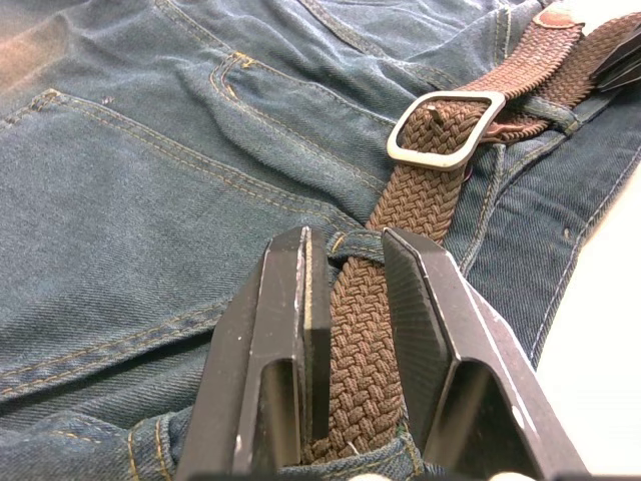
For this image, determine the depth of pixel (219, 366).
60 millimetres.
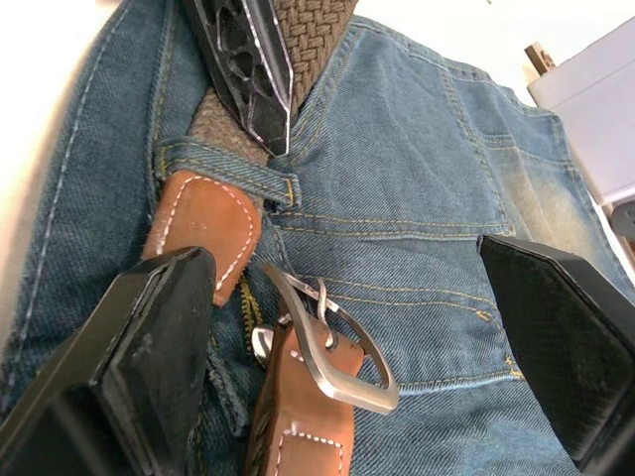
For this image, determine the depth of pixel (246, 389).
100 millimetres.
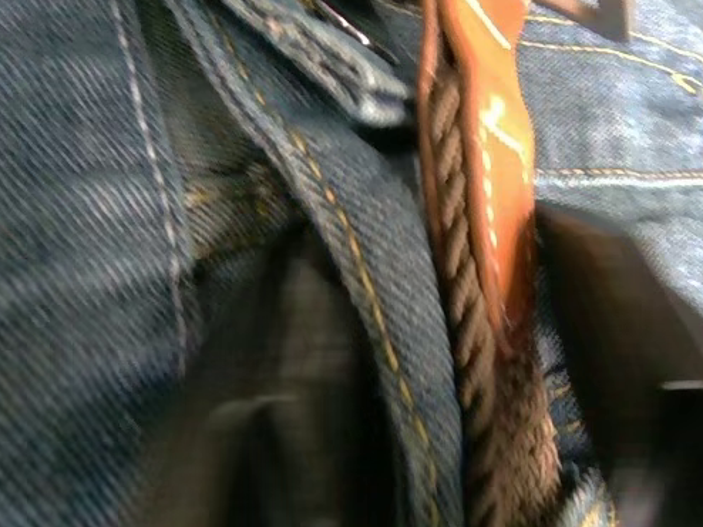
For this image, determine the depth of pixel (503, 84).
77 millimetres.
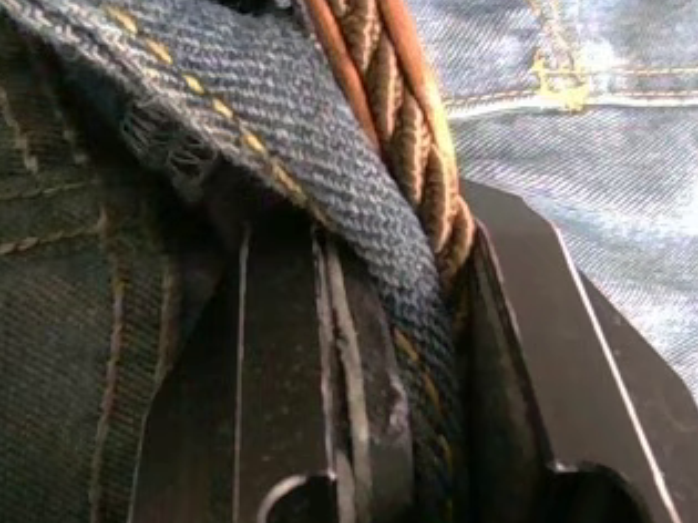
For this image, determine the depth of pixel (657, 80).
211 millimetres.
